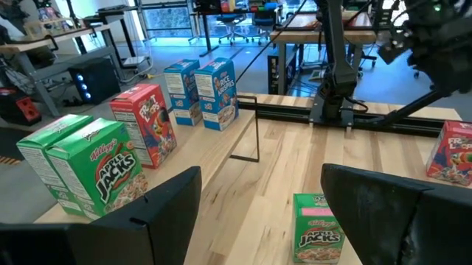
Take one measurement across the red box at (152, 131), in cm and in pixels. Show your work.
True span ≈ 12.5 cm
Opposite edges: (130, 89), (166, 156)
Span in the image = √((166 − 130)² + (156 − 89)²) = 76 px
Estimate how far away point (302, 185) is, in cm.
53.8
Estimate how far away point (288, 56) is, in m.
2.516
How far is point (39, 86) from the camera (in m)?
2.558
